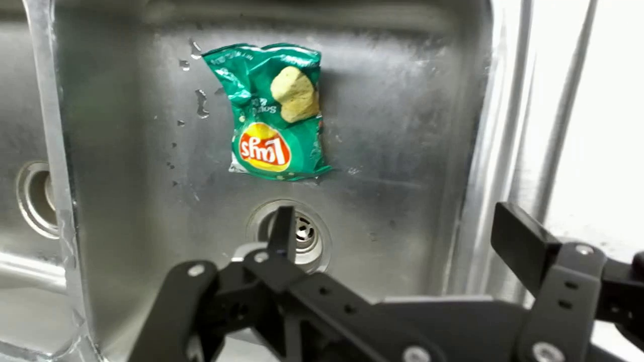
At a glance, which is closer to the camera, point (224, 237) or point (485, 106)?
point (485, 106)

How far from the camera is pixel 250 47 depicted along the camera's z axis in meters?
0.346

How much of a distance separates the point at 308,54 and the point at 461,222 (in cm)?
19.1

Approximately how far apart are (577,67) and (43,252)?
70.5cm

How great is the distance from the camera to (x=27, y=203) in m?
0.565

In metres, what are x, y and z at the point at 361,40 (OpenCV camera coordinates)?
(0.037, -0.136, 0.367)

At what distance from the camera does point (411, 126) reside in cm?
37.7

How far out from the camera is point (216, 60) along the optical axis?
1.176ft

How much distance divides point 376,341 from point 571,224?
8.98 inches

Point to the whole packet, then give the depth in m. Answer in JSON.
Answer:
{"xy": [272, 110], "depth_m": 0.360}

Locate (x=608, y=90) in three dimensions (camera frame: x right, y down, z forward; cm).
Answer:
(16.9, -5.2, 21.9)

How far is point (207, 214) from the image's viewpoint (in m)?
0.474

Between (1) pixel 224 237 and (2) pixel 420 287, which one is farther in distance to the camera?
(1) pixel 224 237

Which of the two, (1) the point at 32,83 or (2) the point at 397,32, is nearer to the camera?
(2) the point at 397,32

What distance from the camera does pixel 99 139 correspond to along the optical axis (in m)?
0.380

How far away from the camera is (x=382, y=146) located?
0.391 meters

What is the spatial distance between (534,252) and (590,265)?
0.023 metres

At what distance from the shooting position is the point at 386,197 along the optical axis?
0.404 m
